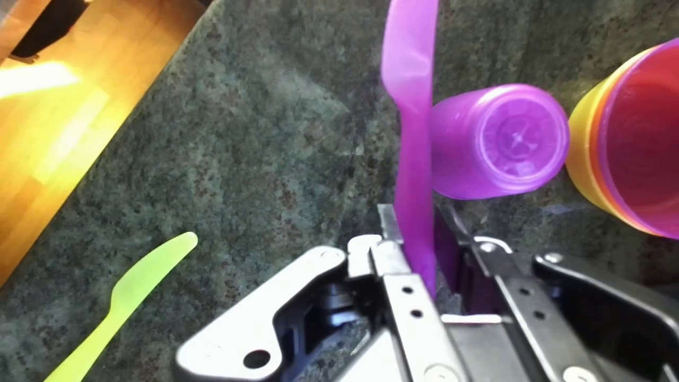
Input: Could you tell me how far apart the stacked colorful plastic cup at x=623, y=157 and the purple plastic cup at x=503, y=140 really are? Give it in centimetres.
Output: 13.6 cm.
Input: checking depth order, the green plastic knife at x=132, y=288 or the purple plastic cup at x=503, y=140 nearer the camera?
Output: The purple plastic cup.
